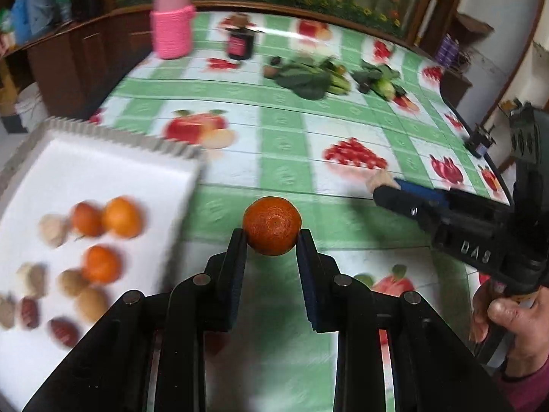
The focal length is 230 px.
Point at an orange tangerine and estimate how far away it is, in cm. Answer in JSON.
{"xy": [272, 226], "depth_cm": 11.5}
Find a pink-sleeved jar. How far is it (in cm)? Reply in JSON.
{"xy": [172, 15], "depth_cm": 30.7}
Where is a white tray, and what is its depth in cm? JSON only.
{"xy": [84, 165], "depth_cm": 19.2}
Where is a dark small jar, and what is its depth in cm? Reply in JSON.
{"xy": [240, 42], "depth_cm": 37.8}
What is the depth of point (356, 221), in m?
0.223
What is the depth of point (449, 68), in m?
1.093
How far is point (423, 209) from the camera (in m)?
0.134
